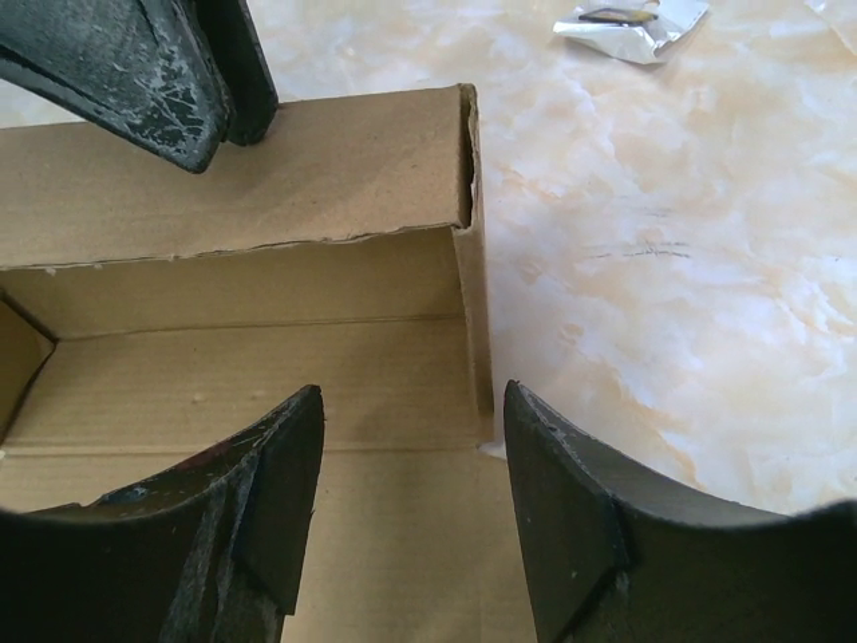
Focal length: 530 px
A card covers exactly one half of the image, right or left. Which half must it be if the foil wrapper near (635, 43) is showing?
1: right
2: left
2
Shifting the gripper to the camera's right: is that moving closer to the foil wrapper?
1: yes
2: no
1
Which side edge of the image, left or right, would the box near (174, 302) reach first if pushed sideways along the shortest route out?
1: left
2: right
1
